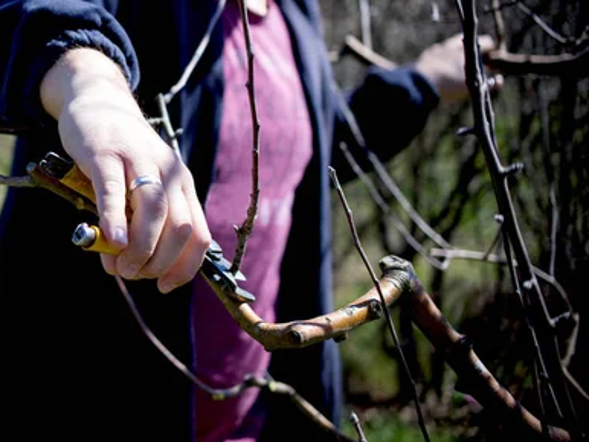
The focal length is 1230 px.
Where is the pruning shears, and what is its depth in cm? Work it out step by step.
Pixel: (95, 238)
Opposite edges: (28, 168), (254, 299)
Size in the image = sqrt((254 - 28)**2 + (299 - 168)**2) = 261 px
Physical size ~ 17.5 cm
Depth = focal length * physical size / size in the image = 1230 * 17.5 / 261 = 82.5 cm
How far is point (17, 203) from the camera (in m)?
1.116
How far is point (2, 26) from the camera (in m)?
0.963
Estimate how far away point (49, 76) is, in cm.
89.1
